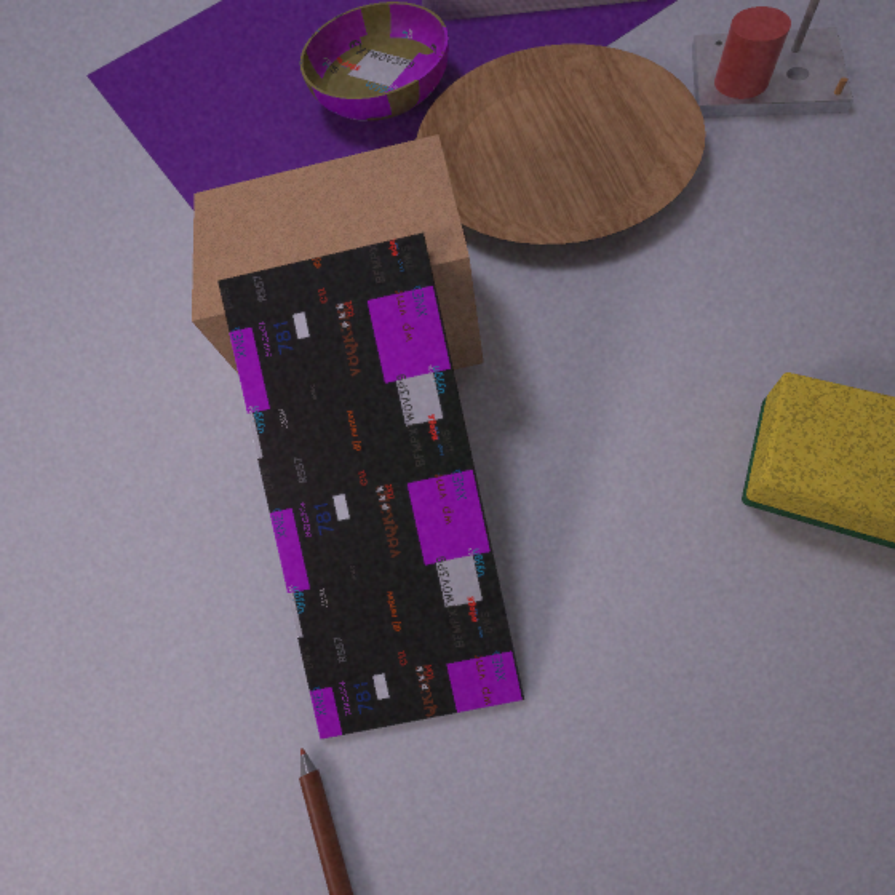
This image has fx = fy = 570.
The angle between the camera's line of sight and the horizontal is 65°.
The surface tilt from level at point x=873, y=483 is 0°.
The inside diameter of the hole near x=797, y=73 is 14 millimeters.
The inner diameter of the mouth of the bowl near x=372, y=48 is 103 millimeters.
